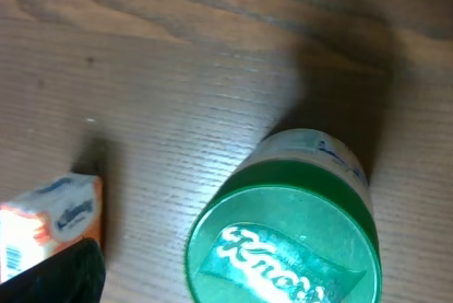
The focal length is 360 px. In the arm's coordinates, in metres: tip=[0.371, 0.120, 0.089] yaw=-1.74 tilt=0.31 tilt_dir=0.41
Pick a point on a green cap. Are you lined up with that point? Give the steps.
Green cap: at (284, 276)
Spot straight below the gripper: (284, 236)
Error right in the picture ~ -0.001 m
Error up in the picture ~ -0.014 m
Picture right, in the arm's axes = (cos(yaw), sin(yaw)) = (cos(-1.74), sin(-1.74)) = (-0.168, -0.986)
Picture up, in the arm's axes = (-sin(yaw), cos(yaw)) = (0.986, -0.168)
Move = error right * picture right + error up * picture up = -0.001 * (-0.168, -0.986) + (-0.014) * (0.986, -0.168) = (-0.014, 0.003) m
Goal = tip + move = (0.371, 0.120) + (-0.014, 0.003) = (0.357, 0.123) m
Length of the move = sqrt((-0.014)**2 + 0.003**2) = 0.014 m
Lined up (within 0.02 m)? 0.014 < 0.02, so yes
